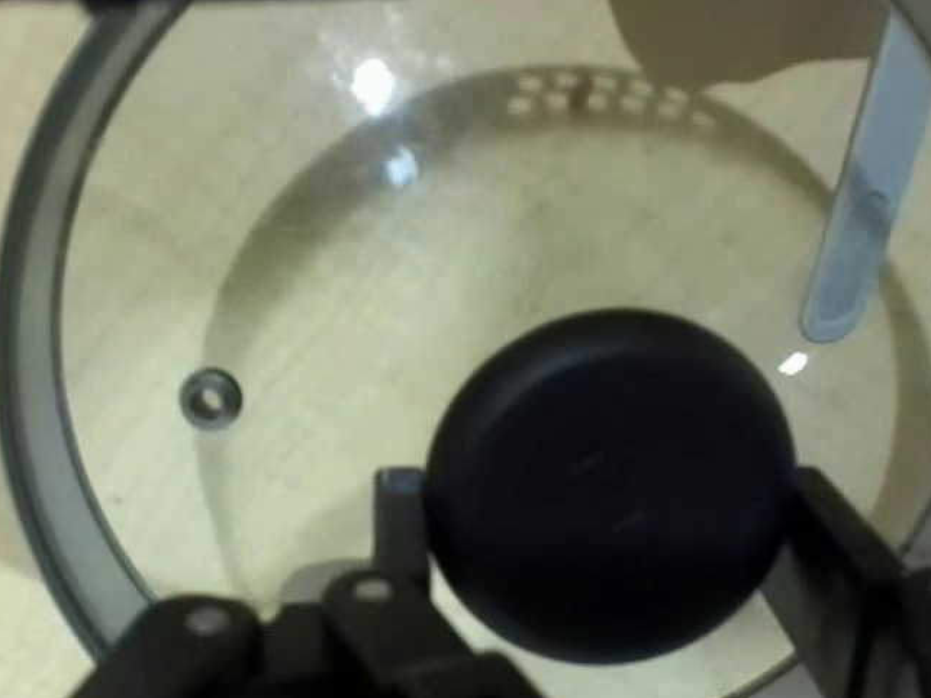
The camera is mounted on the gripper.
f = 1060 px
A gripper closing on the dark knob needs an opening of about 53 mm.
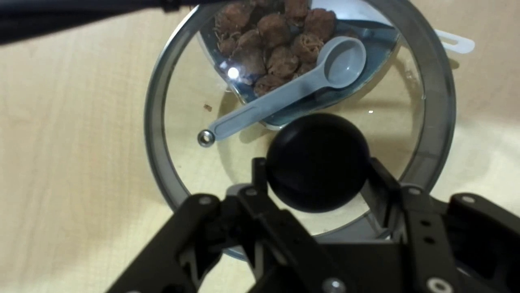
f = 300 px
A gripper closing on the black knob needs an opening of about 53 mm.
